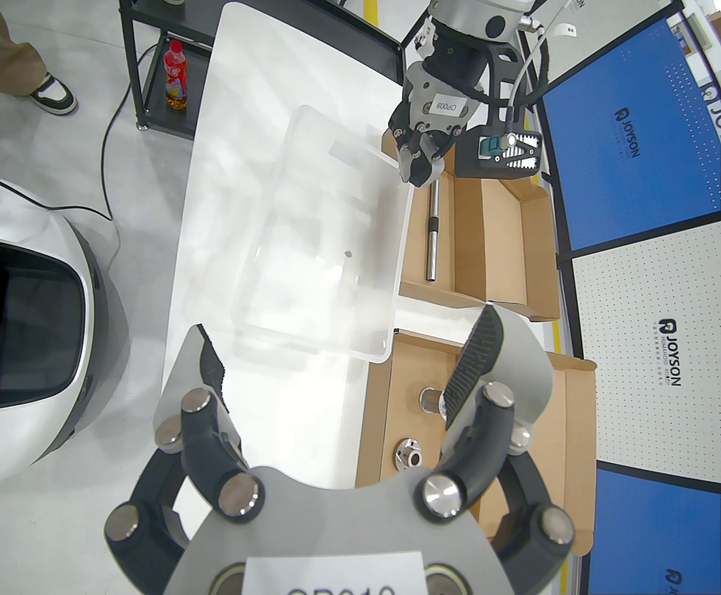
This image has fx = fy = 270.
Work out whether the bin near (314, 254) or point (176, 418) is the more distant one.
the bin near (314, 254)

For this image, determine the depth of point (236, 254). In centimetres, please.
about 34 centimetres

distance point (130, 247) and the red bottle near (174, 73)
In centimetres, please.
about 55 centimetres

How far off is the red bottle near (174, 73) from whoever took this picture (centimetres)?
about 76 centimetres

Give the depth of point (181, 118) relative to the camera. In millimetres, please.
about 898 millimetres

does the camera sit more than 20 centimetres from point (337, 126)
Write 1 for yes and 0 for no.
1

